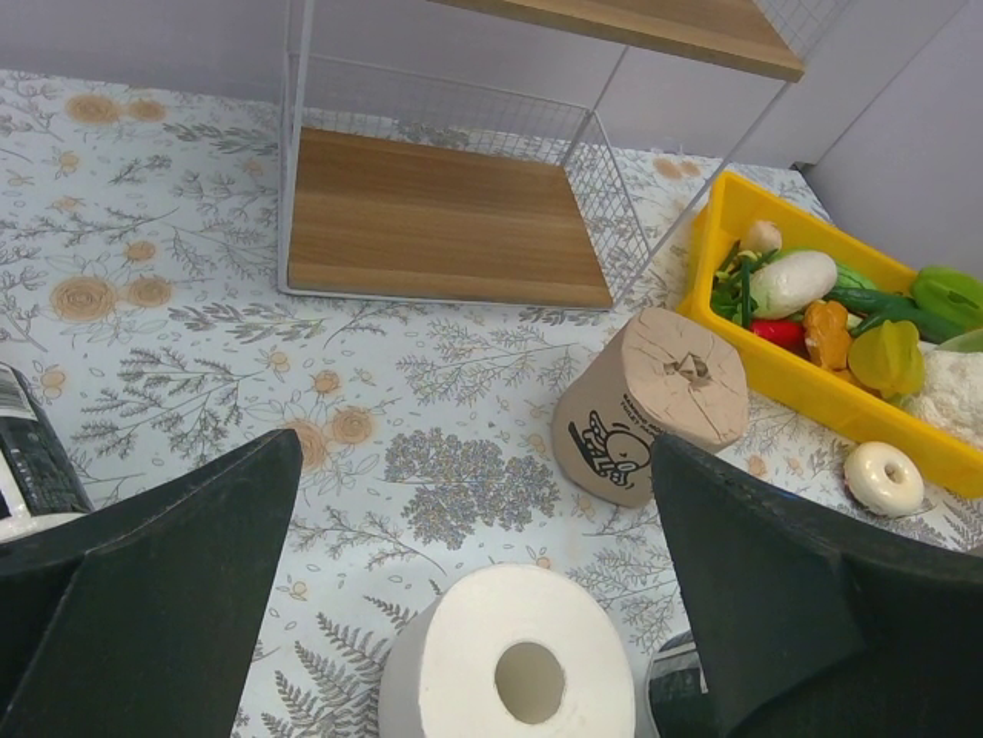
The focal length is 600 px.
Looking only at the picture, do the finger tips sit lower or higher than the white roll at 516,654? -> Higher.
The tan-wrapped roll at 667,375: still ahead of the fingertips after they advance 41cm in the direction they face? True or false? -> False.
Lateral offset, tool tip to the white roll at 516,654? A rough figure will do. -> 0.02m right.
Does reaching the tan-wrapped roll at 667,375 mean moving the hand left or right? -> Right.
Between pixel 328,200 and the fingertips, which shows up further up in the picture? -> Pixel 328,200.
